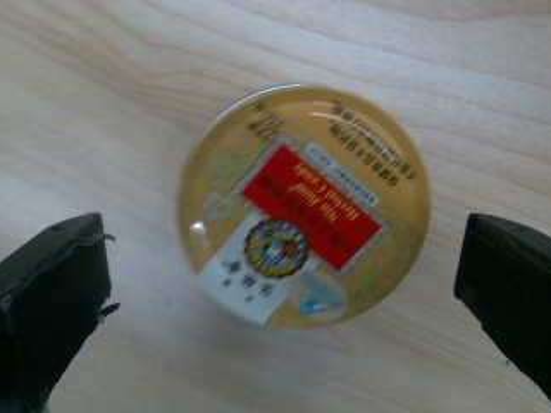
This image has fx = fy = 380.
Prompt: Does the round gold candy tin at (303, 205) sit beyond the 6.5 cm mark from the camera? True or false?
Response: true

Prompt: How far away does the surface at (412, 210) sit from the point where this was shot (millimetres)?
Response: 102 mm

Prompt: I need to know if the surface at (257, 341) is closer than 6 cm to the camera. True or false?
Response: false

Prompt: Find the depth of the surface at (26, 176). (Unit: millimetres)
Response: 116 mm

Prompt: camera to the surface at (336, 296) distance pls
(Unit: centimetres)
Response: 10.6 cm

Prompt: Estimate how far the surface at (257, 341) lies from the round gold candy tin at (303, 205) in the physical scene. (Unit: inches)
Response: 2.6 in

